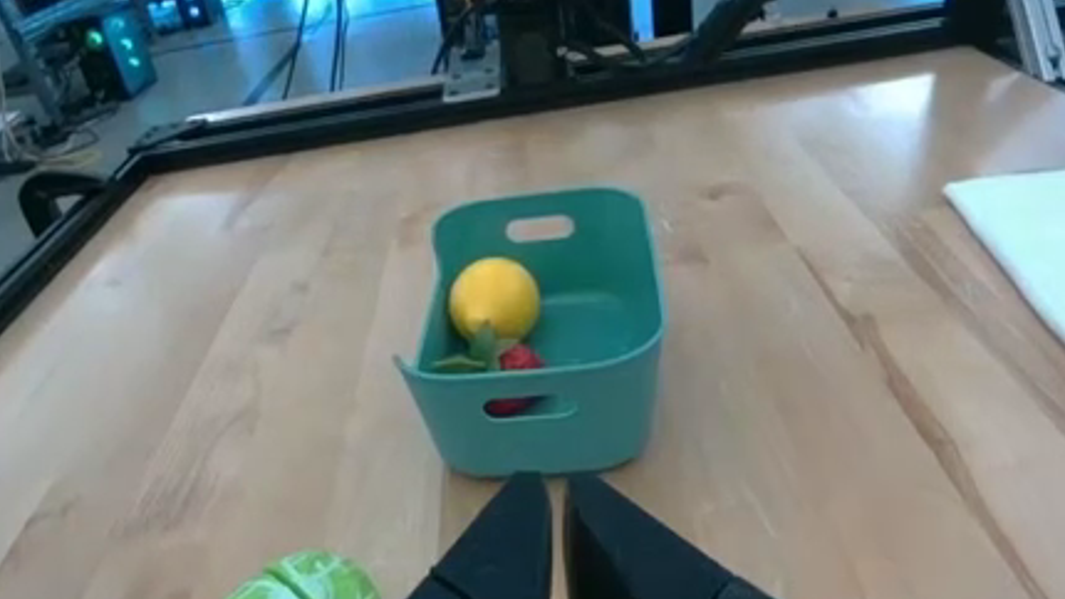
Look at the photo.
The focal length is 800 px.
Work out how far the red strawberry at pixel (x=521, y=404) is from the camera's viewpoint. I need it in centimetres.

30.2

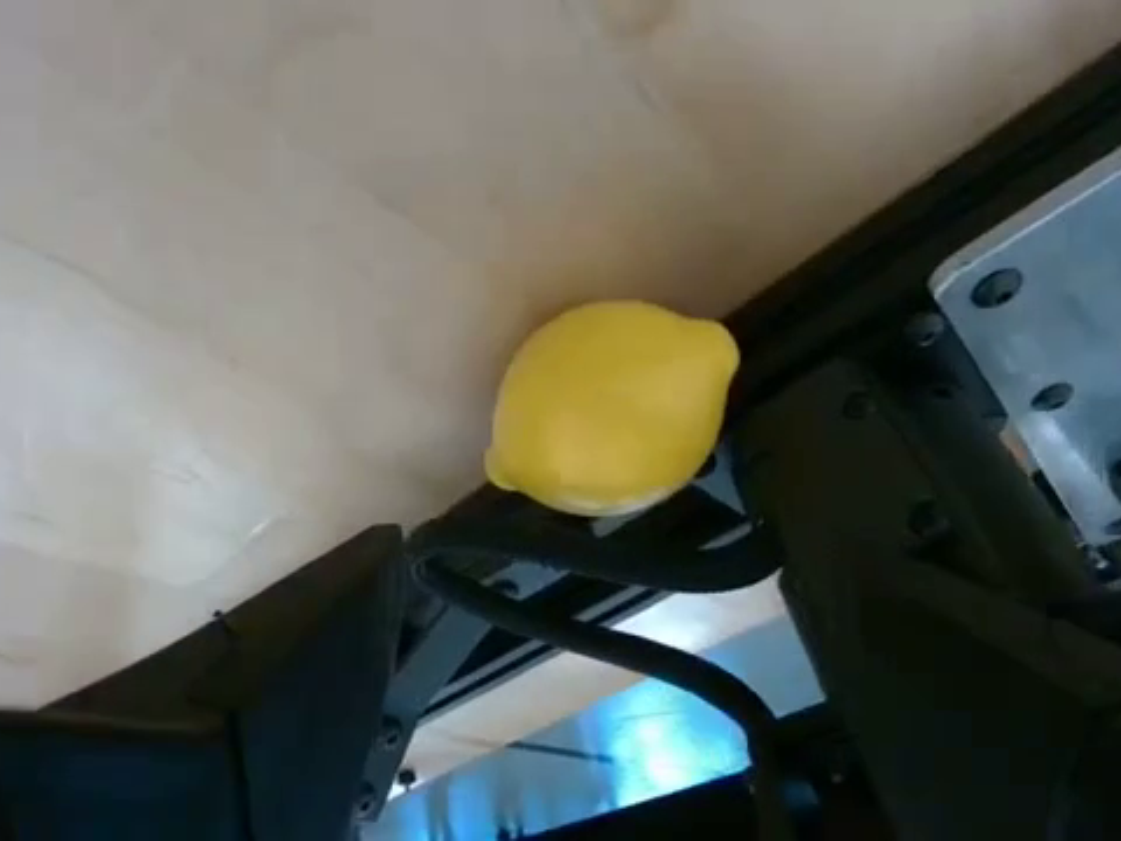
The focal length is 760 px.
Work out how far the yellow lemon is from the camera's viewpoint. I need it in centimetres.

15.7

